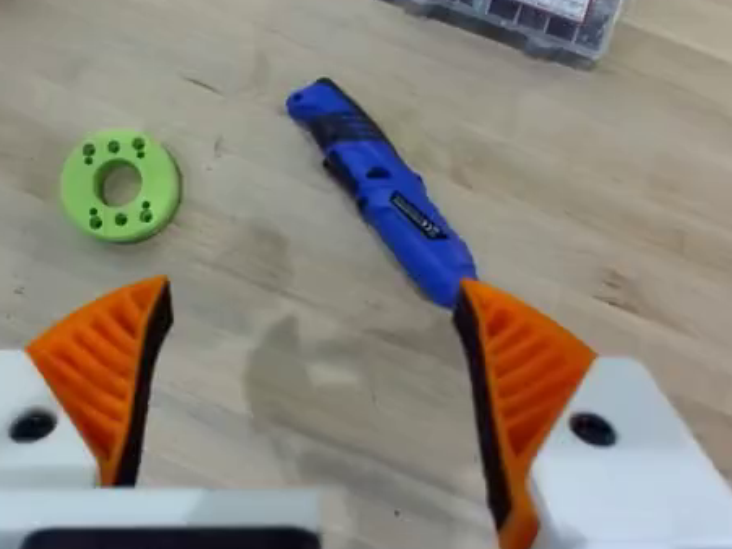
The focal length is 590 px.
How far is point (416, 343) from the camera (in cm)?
47.2
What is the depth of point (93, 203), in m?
0.46
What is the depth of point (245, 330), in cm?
47.1
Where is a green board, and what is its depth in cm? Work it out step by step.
Location: (122, 224)
Edge pixels: (62, 186), (180, 186)
Apparent size = 180 − 62 = 118 px
Real size ≈ 9.2 cm
Depth = focal length × real size ÷ apparent size = 590 × 9.2 ÷ 118 = 46.0 cm
